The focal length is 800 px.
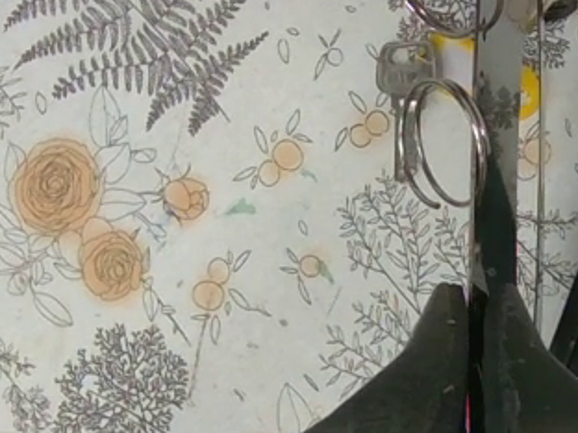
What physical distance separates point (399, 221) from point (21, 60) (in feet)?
0.58

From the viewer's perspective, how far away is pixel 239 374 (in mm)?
313

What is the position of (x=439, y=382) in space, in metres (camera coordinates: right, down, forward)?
(0.018, 0.020, 0.095)

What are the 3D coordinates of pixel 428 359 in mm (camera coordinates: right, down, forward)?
(18, 19, 103)

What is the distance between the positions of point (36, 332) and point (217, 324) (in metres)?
0.08

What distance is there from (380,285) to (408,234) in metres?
0.02

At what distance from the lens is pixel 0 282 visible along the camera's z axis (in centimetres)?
35.6

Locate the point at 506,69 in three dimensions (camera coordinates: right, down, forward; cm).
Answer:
(4.1, -2.8, 14.5)

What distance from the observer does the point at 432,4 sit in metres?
0.30

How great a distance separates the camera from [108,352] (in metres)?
0.34

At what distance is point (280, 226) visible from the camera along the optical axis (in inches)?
12.29

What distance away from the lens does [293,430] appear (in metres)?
0.30

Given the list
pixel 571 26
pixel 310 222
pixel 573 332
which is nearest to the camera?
pixel 573 332

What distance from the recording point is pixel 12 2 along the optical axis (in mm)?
368

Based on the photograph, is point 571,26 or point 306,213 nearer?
point 571,26

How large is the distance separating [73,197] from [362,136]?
0.12 metres

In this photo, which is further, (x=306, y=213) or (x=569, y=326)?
(x=306, y=213)

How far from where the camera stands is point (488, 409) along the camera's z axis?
87mm

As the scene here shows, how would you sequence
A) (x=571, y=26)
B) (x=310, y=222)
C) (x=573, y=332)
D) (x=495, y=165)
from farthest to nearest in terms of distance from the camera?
(x=310, y=222) > (x=571, y=26) > (x=573, y=332) > (x=495, y=165)

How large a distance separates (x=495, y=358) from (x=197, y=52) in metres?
0.25

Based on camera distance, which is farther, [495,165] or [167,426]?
[167,426]

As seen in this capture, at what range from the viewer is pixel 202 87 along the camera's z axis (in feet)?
1.08
